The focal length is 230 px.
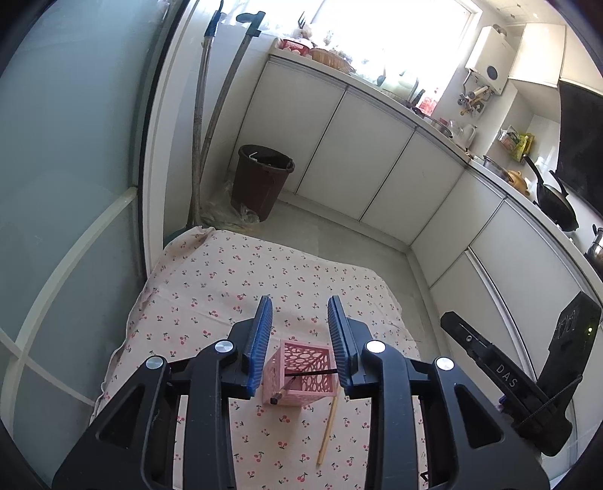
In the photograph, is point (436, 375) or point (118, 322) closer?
point (436, 375)

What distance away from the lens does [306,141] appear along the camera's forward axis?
1059 millimetres

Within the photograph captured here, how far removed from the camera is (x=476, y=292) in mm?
778

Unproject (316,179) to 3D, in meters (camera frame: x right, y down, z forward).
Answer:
(0.076, -0.348, 1.184)

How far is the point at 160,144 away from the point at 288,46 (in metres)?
1.01

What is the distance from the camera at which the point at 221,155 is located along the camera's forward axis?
3.076 ft

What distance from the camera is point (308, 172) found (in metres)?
1.16

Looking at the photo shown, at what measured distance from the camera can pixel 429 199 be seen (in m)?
1.19

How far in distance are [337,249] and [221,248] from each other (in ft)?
2.52

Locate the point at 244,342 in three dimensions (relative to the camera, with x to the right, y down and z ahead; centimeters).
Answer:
(-2.2, 3.7, 8.3)

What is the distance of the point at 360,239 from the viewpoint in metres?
1.36

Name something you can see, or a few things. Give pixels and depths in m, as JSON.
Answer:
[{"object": "pink perforated holder", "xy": [312, 359], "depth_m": 0.321}, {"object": "cherry-print cloth", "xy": [211, 287], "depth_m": 0.417}, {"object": "brown bin", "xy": [262, 181], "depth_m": 0.912}]

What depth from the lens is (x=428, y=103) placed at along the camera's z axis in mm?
1294

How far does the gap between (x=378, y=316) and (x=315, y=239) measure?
68.2 centimetres

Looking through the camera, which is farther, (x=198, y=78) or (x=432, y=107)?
(x=432, y=107)

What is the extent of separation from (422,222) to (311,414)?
1.29 metres

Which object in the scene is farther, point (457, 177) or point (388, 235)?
point (388, 235)

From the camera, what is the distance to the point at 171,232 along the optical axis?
675 millimetres
